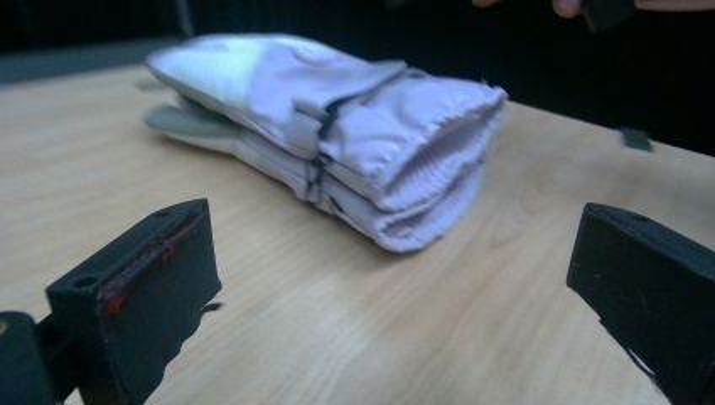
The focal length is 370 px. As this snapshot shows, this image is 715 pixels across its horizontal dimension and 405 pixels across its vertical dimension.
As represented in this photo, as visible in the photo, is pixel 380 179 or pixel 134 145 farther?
pixel 134 145

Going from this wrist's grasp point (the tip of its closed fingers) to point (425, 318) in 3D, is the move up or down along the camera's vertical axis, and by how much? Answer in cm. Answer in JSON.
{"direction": "down", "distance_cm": 4.4}

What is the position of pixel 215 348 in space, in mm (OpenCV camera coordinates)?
(-57, 58, 145)

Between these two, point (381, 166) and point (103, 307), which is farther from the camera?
point (381, 166)

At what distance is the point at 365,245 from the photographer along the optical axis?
0.658 ft

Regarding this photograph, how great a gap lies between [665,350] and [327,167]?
0.146 m

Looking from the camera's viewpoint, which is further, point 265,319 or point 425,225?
point 425,225

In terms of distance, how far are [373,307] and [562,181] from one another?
0.187 metres

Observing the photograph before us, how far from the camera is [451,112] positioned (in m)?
0.174

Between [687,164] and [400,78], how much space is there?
0.264 m

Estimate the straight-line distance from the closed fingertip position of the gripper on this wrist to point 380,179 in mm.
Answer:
51

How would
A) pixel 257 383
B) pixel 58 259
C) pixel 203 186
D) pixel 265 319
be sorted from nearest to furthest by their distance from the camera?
pixel 257 383 → pixel 265 319 → pixel 58 259 → pixel 203 186

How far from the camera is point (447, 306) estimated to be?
0.554ft

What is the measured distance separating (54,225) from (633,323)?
25.9cm

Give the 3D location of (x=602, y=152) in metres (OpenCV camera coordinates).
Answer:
(0.209, -0.043, 0.310)

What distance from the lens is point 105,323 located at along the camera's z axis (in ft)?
0.179

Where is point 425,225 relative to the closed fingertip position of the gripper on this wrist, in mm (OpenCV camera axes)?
(27, 5, 84)

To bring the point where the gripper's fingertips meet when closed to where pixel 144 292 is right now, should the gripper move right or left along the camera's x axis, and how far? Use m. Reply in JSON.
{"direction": "left", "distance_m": 0.046}

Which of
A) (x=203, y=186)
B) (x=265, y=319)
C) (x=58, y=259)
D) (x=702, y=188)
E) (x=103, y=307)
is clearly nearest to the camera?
(x=103, y=307)

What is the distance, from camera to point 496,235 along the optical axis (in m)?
0.213

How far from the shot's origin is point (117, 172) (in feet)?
0.820

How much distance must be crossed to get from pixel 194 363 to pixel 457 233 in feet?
0.484

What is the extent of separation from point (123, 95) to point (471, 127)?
35.9 centimetres

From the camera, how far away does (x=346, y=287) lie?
0.175 meters

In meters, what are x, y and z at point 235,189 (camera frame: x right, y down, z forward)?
(-0.080, -0.009, 0.240)

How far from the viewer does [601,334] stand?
0.159 meters

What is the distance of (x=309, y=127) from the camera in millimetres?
185
